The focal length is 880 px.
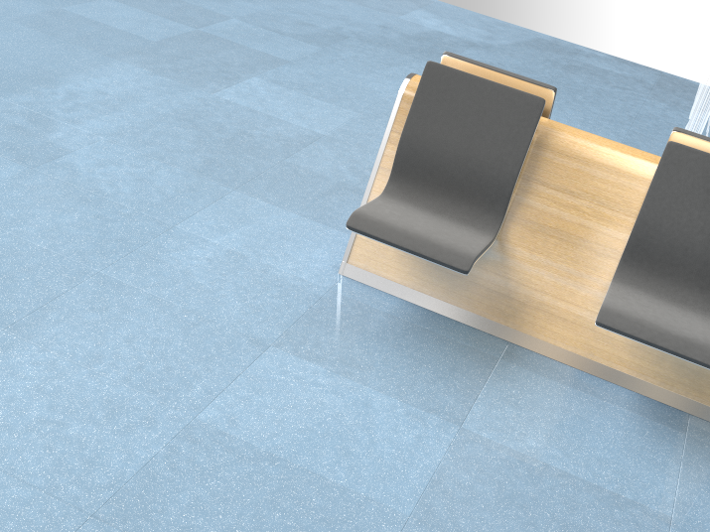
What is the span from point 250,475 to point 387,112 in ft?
11.1

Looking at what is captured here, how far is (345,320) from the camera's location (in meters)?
3.40

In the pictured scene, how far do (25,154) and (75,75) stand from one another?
1093 mm

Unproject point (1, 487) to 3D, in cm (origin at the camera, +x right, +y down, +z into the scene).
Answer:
(-94, 59, 238)

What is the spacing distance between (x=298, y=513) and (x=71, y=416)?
754 millimetres

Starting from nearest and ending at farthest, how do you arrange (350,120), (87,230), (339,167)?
(87,230), (339,167), (350,120)

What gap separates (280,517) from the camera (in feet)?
8.07

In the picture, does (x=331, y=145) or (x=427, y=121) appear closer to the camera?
(x=427, y=121)

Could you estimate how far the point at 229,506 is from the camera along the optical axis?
8.08 ft

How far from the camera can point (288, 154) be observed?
15.3ft

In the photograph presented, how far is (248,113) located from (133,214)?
1.45 meters

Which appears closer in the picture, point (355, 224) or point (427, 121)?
point (355, 224)

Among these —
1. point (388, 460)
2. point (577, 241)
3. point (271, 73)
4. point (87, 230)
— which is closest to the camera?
point (388, 460)

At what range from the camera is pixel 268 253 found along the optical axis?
3730 mm

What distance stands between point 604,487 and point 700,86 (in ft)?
6.90

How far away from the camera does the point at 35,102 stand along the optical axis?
15.1 feet

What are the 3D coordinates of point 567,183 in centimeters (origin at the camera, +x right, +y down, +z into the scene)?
(82, -32, 338)

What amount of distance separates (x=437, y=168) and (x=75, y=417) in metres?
1.64

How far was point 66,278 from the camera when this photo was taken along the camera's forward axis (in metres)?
3.29

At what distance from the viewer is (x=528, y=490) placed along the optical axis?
2.74m

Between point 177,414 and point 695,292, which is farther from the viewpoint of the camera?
point 695,292

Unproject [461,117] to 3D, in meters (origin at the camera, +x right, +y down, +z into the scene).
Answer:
(0.41, -0.57, 3.42)

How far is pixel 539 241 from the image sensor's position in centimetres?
343
